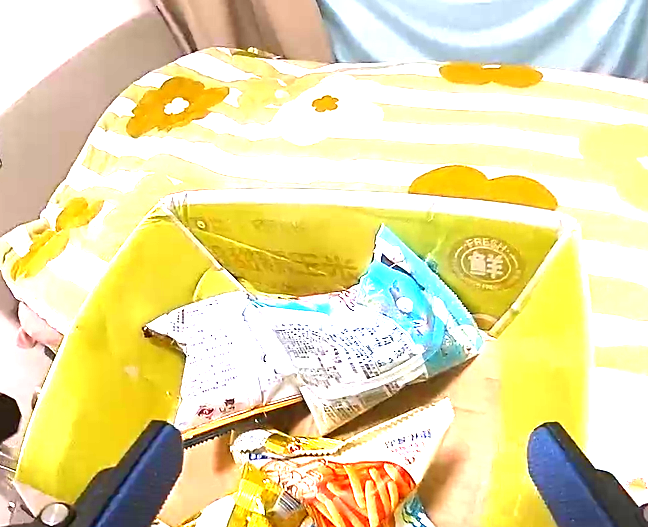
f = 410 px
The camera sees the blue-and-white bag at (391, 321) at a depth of 234 mm.
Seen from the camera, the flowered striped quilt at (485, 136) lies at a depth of 747 mm.
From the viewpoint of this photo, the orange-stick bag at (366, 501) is 166 mm away.
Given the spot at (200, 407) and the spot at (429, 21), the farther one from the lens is the spot at (429, 21).
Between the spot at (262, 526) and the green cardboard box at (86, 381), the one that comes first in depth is the spot at (262, 526).
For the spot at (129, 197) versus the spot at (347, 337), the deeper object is the spot at (129, 197).
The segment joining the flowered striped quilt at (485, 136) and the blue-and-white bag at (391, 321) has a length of 653 mm.
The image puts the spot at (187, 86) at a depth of 1130 mm.
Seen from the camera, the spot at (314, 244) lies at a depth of 285 mm.
